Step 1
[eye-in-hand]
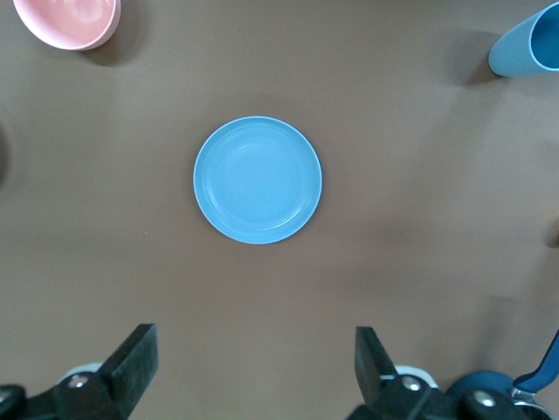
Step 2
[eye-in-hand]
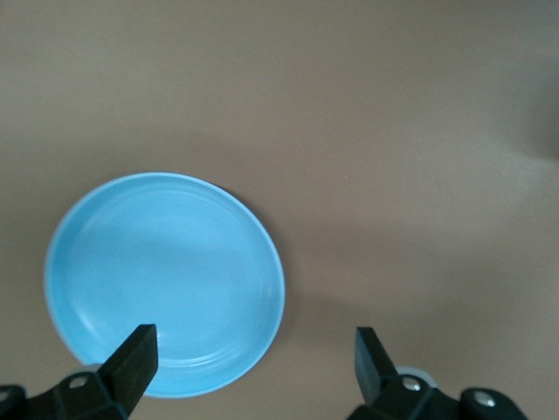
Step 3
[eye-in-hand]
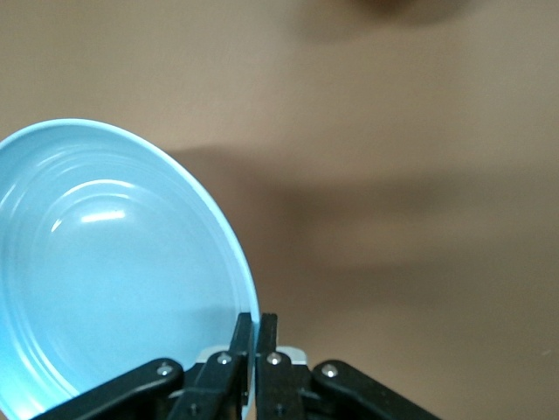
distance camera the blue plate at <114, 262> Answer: Approximately 17.7 cm.
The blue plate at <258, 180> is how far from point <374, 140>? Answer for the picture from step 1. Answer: About 19.5 cm, straight-line.
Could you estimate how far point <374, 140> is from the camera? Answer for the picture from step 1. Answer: It's about 53.3 cm away.
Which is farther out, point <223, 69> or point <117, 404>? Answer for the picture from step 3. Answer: Point <223, 69> is the farther one.
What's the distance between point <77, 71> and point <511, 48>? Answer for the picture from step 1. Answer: About 63.0 cm, straight-line.
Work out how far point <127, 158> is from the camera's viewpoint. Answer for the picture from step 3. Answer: Roughly 16.1 cm from the viewpoint.
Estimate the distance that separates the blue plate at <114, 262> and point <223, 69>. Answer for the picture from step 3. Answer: It comes to 16.0 cm.
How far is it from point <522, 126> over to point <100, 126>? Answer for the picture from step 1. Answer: My estimate is 66.5 cm.
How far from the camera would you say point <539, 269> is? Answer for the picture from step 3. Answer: Estimated at 25.4 cm.
